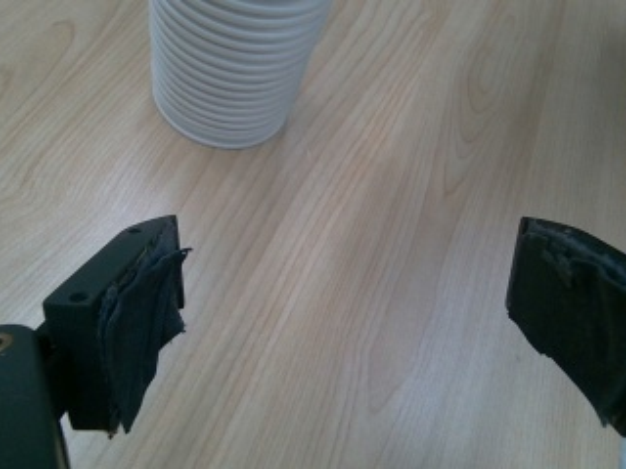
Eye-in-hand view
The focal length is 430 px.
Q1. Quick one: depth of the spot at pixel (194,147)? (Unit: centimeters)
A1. 20.9 centimeters

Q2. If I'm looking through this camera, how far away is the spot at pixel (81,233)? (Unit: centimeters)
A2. 17.6 centimeters

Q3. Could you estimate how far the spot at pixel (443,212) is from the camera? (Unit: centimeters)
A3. 24.0 centimeters

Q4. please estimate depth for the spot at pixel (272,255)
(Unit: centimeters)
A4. 19.9 centimeters

